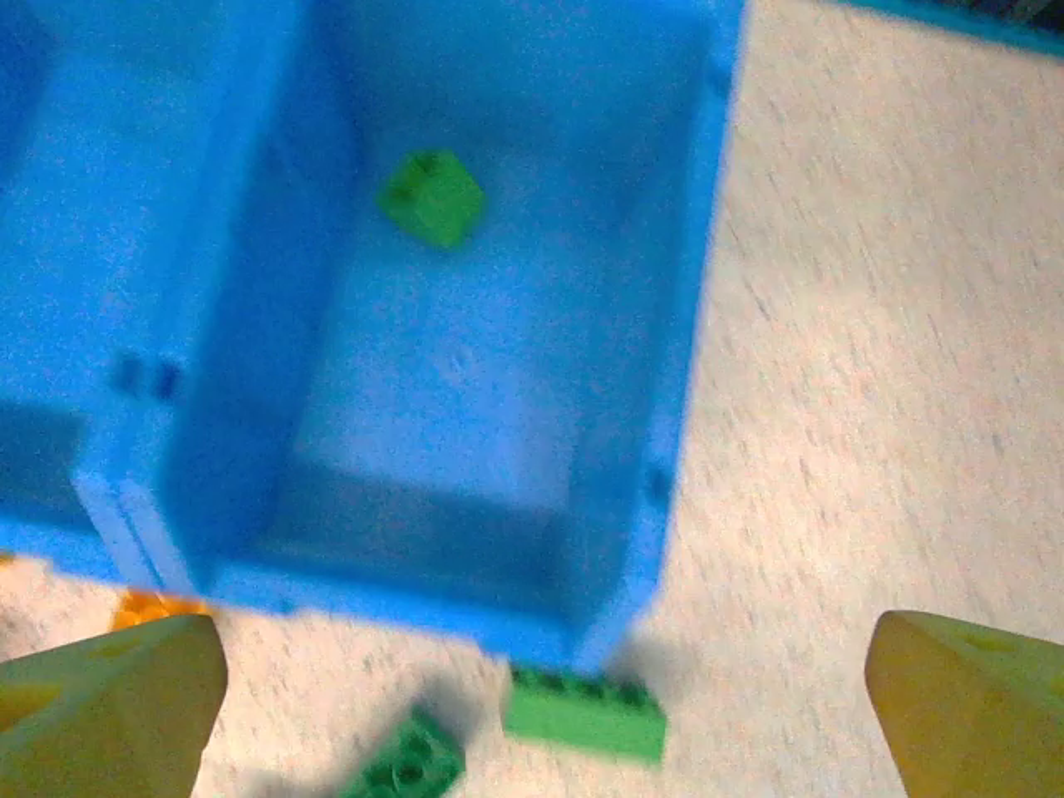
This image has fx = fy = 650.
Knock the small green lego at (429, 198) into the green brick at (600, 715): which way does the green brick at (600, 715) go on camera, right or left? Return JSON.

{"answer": "right"}

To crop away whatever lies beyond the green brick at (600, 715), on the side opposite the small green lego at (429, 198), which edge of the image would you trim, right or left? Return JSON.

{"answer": "right"}

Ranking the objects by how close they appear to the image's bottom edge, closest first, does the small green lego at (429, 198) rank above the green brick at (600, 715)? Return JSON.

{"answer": "no"}

